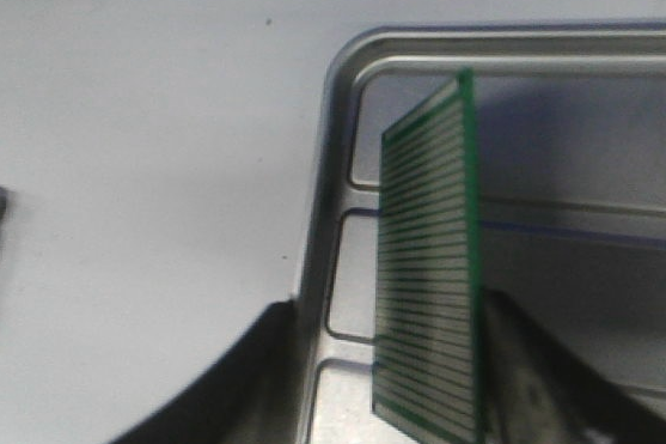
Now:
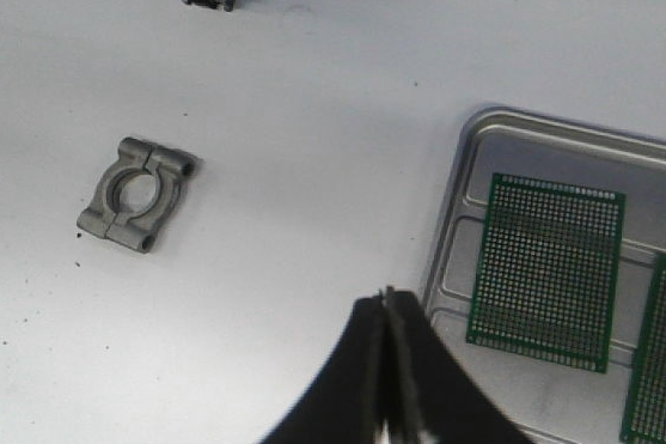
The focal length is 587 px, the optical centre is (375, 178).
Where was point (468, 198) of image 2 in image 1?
[354, 179]
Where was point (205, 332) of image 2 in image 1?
[33, 431]
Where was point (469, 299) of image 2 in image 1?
[370, 341]
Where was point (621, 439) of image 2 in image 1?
out of view
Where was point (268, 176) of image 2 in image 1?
[92, 197]
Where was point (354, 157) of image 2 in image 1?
[197, 148]
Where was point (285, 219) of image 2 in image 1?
[117, 256]
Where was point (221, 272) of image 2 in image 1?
[46, 343]
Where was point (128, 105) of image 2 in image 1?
out of view
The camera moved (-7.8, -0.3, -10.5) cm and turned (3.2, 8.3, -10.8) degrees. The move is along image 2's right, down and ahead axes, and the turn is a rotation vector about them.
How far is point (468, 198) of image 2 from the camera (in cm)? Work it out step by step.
In image 1: (354, 179)
Lens distortion: small
With the camera's turn undone = (354, 179) rotated by (-3.2, -8.3, 10.8) degrees = (265, 200)
Disparity in x = 265 - 468 = -203 px
Pixels from centre = 265 - 375 = -110 px
Depth = (focal length * move right - pixels from centre * move ahead) / disparity = (587 * (-7.8) - (-110) * (-10.5)) / (-203) = (-4578.6 - 1155) / (-203) = -5733.6 / (-203) = 28.2 cm
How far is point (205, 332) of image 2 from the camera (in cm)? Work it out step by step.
In image 1: (33, 431)
Lens distortion: small
With the camera's turn undone = (33, 431) rotated by (-3.2, -8.3, 10.8) degrees = (-156, 414)
Disparity in x = -156 - 205 = -361 px
Pixels from centre = -156 - 375 = -531 px
Depth = (focal length * move right - pixels from centre * move ahead) / disparity = (587 * (-7.8) - (-531) * (-10.5)) / (-361) = (-4578.6 - 5575.5) / (-361) = -10154.1 / (-361) = 28.1 cm
